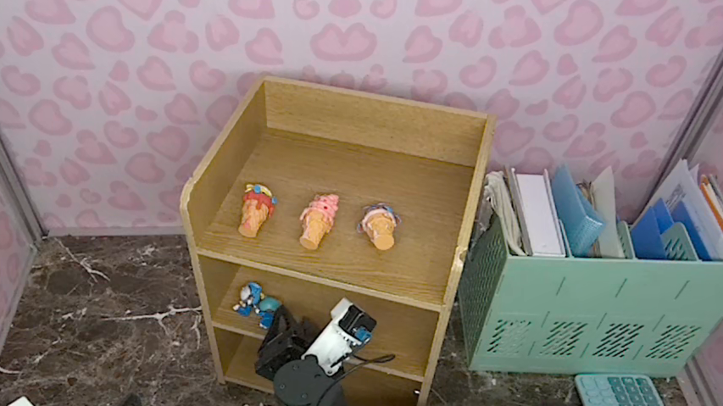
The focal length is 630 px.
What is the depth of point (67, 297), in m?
1.141
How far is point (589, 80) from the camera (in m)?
1.037
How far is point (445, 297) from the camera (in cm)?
69.5
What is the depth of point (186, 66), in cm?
101.7
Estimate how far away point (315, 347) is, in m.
0.756
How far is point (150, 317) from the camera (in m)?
1.112
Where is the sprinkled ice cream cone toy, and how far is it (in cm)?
(259, 203), 77.2 cm
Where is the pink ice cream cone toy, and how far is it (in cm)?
(315, 219), 75.7 cm
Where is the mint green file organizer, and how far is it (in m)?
(523, 313), 0.909 m
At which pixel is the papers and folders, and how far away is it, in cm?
(549, 213), 88.1 cm
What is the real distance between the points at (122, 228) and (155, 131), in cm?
25.7
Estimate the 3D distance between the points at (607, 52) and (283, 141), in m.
0.541
